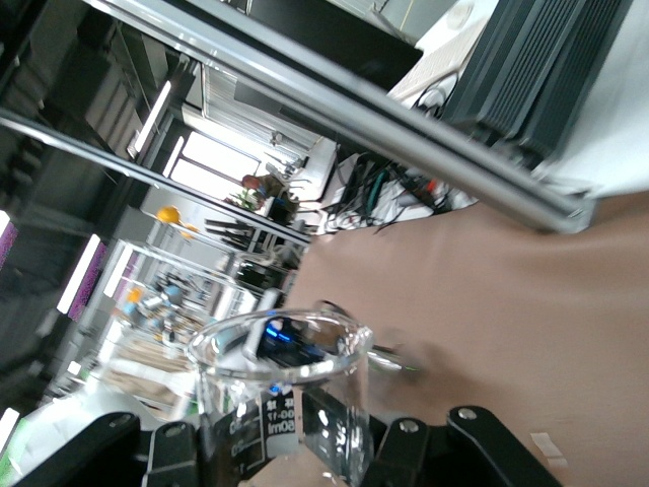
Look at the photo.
**Which of these two is further from the camera: point (330, 298), point (230, 368)?
A: point (330, 298) B: point (230, 368)**
A

**Which of these two is further from the camera: point (492, 175), point (412, 324)?
A: point (492, 175) B: point (412, 324)**
B

**Which of these two is further from the camera: point (444, 50), point (491, 343)?
A: point (444, 50) B: point (491, 343)**
A

**Say whether point (432, 305) is located less than 1 m from the camera that shot this.
A: No B: Yes**
B

